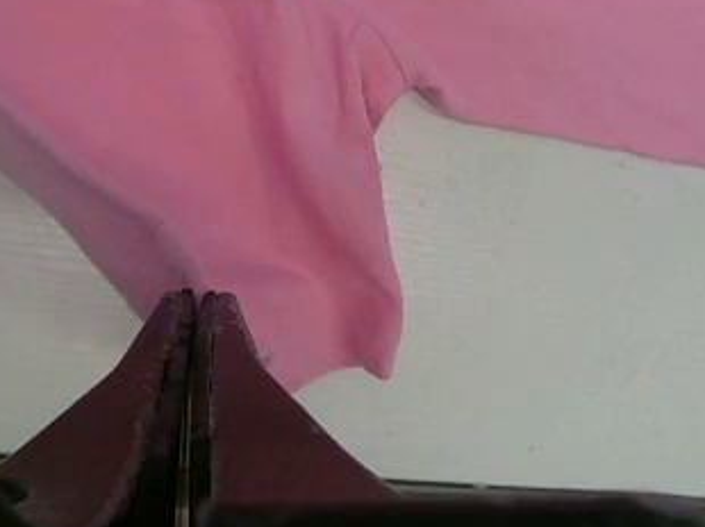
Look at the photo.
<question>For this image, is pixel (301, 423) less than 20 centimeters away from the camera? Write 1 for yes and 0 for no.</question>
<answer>1</answer>
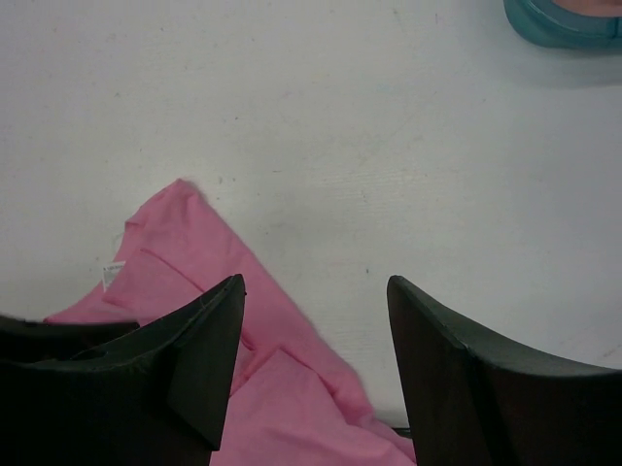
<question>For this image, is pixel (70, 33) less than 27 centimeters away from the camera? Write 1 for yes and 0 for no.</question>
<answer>0</answer>
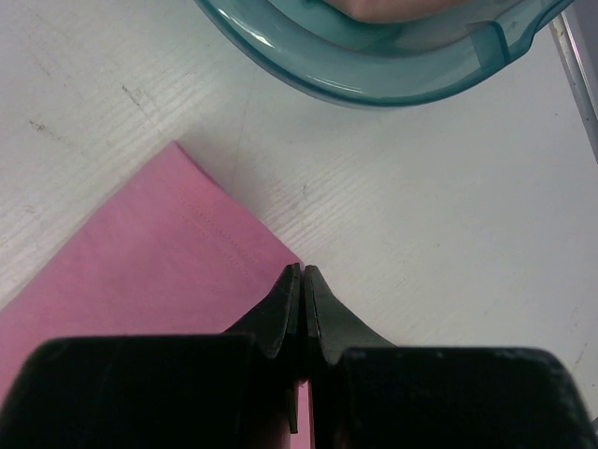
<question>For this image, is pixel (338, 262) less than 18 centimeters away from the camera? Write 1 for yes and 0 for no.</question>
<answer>0</answer>
